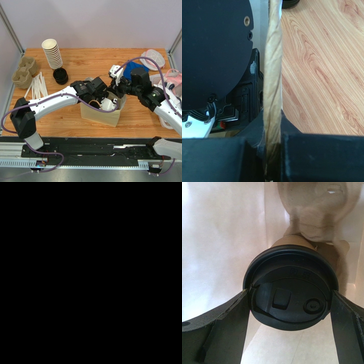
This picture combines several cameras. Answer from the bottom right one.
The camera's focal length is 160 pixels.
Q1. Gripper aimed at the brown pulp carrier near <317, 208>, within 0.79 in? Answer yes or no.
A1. No

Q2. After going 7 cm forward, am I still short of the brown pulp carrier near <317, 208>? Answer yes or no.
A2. Yes

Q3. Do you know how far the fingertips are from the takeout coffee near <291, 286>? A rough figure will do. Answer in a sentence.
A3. Measured at the fingertips, my distance to the takeout coffee near <291, 286> is 2 cm.

